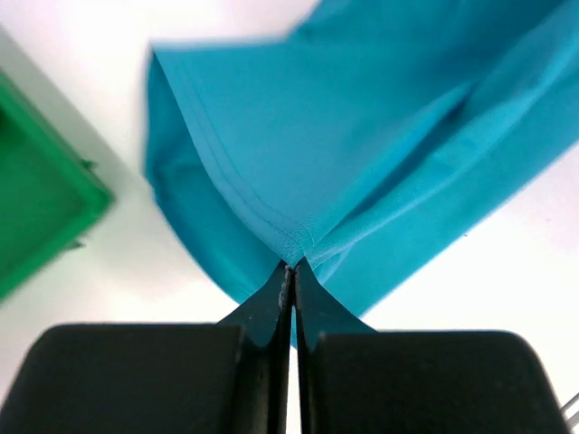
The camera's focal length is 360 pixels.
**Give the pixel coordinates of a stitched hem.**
(x=291, y=261)

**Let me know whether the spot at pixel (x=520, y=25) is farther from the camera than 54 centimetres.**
No.

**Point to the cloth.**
(x=362, y=135)

